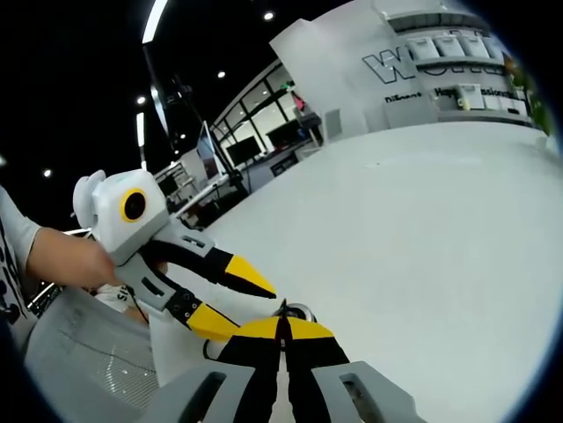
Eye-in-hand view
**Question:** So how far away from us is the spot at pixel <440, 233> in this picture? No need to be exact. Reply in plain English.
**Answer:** 152 mm from the camera.

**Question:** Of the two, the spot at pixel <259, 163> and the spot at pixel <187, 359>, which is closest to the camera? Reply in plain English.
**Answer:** The spot at pixel <187, 359> is in front.

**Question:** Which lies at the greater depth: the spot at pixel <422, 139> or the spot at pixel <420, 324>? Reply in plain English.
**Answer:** The spot at pixel <422, 139> is more distant.

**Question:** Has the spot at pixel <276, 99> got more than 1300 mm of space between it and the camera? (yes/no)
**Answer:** Yes.

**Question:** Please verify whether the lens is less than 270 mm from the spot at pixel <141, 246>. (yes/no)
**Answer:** Yes.

